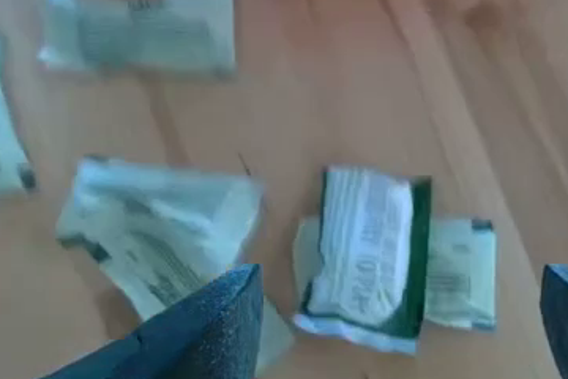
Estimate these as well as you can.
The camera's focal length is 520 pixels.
### What's the distance between the gripper's fingertips and the sachet at [369, 253]? Reply in plain English.
The sachet at [369, 253] lies roughly 0.033m from the fingertips.

